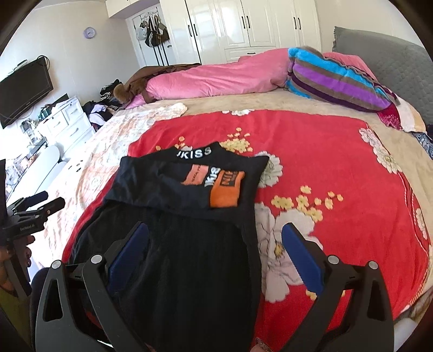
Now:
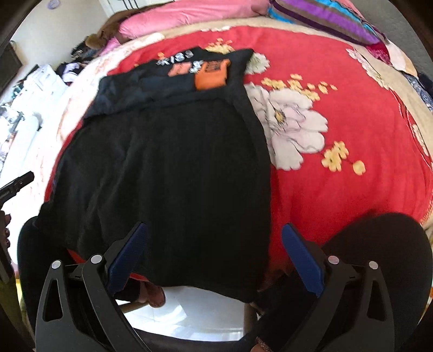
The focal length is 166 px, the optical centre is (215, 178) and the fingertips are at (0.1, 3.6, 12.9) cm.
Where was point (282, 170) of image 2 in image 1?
[269, 303]
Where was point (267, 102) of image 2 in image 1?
[271, 233]
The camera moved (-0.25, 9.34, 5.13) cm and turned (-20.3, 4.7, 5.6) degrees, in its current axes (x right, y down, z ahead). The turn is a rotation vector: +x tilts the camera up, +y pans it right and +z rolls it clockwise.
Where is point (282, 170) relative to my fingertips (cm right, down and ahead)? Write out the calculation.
In image 1: (269, 303)
Lens distortion: too large to triangulate
Depth ≈ 16.3 cm
Right of the camera ≈ 7.1 cm
Down from the camera ≈ -0.7 cm
Offset = (right, down, depth) − fingertips = (7.1, -0.7, 16.3) − (0.1, 3.6, 12.9) = (7.0, -4.3, 3.4) cm
Between the fingers? no
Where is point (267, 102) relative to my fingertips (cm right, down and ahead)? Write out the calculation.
In image 1: (271, 233)
Lens distortion: too large to triangulate
Depth ≈ 21.0 cm
Right of the camera ≈ 7.4 cm
Down from the camera ≈ -10.8 cm
Offset = (right, down, depth) − fingertips = (7.4, -10.8, 21.0) − (0.1, 3.6, 12.9) = (7.3, -14.4, 8.1) cm
Between the fingers? no
